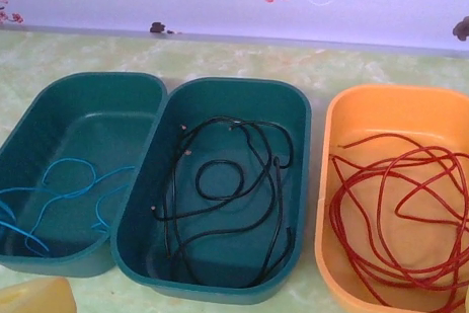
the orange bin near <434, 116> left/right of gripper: right
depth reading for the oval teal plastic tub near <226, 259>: 38.3 cm
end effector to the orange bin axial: 34.0 cm
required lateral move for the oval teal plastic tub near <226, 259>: left
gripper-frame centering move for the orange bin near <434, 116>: right: 19.0 cm, down: 9.0 cm
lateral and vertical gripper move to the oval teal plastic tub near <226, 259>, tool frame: left: 3.7 cm, down: 19.5 cm
